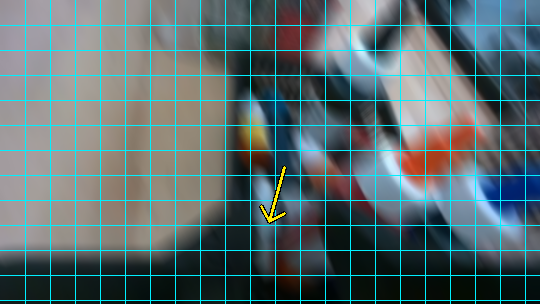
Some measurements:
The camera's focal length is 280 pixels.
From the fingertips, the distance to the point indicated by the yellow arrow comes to 0.027 metres.
